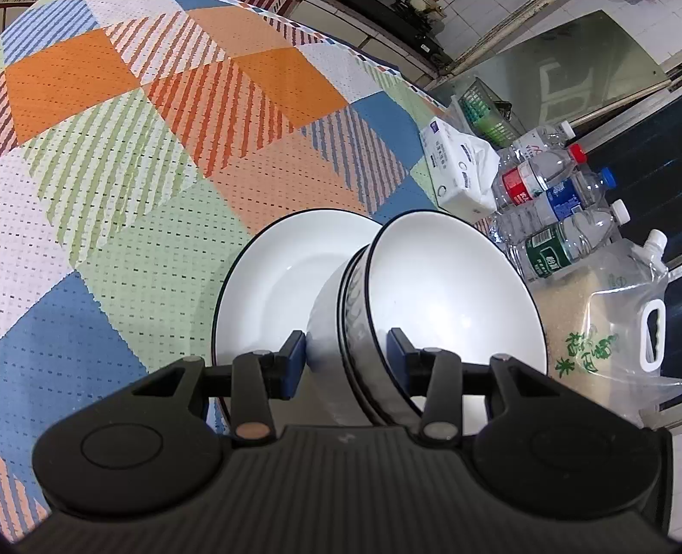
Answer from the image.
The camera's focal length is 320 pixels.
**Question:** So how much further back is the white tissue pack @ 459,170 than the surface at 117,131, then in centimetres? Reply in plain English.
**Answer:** 19.5 cm more distance.

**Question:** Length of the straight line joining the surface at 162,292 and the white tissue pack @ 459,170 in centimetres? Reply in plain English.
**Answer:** Somewhere around 36.8 cm.

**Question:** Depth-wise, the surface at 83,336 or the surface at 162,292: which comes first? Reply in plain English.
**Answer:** The surface at 83,336 is closest.

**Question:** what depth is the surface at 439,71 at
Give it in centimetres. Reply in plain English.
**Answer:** Estimated at 108.4 cm.

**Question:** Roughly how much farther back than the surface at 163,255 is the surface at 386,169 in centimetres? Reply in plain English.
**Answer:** Just about 18.3 cm.

